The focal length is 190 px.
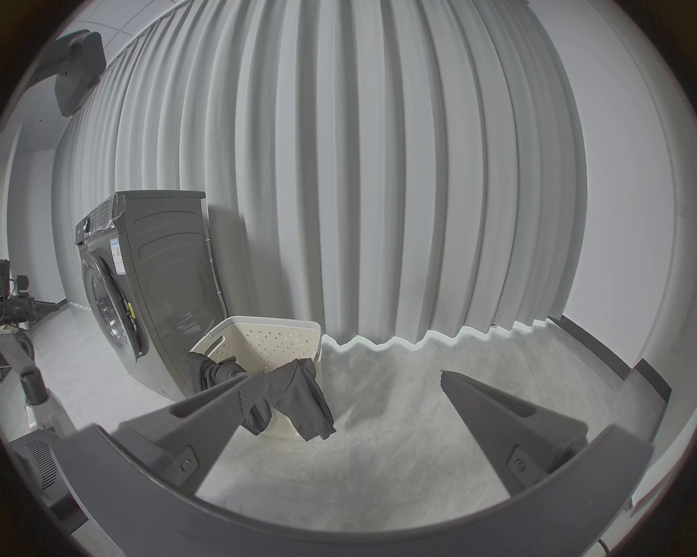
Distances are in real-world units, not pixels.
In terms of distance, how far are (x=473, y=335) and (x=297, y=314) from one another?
3.483 feet

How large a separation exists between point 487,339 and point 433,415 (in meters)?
0.671

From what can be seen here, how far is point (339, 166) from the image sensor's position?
710mm

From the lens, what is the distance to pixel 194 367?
382 mm

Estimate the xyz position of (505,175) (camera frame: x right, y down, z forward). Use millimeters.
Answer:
(777, -511, 691)

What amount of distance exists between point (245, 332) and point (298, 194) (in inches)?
23.59

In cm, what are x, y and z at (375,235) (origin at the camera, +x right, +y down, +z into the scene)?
(12.1, -19.0, 82.6)

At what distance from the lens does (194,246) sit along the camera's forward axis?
24.52 inches

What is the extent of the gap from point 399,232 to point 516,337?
41.05 inches

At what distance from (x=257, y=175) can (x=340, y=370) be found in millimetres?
990

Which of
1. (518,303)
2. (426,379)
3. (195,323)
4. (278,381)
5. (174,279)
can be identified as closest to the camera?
(278,381)

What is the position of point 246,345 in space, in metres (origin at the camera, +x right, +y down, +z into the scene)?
(-0.401, 0.264, 0.664)

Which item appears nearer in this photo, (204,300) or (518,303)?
(204,300)

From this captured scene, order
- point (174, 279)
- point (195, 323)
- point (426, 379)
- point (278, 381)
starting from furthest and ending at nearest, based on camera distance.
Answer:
point (426, 379), point (195, 323), point (174, 279), point (278, 381)

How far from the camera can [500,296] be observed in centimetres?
89.9

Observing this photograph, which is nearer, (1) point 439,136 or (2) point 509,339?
(1) point 439,136

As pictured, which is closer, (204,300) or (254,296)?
(204,300)

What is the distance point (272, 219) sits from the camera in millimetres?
858

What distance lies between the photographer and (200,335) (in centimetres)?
64.6

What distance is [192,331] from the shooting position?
60.1cm

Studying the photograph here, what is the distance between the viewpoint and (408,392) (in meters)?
0.698

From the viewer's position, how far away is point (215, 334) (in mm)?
552

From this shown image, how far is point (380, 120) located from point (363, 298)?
0.831 metres
